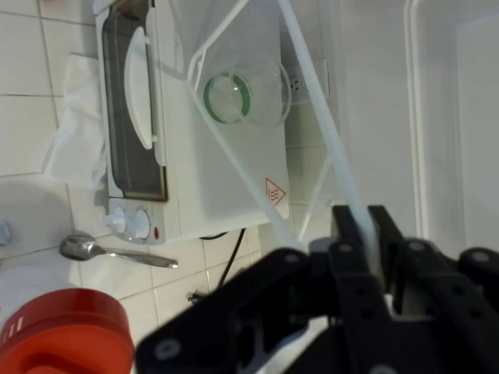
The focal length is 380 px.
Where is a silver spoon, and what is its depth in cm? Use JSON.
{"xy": [79, 248], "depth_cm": 56.9}
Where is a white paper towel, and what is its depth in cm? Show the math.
Position in the image: (77, 158)
Edges: (72, 184), (98, 62)
Apparent size = √((98 − 72)² + (184 − 62)²) = 125 px
Physical size ≈ 19.4 cm
Depth = focal length × physical size ÷ apparent size = 380 × 19.4 ÷ 125 = 59.0 cm
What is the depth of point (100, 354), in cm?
37.0
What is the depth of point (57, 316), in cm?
35.0
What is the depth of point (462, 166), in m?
0.221
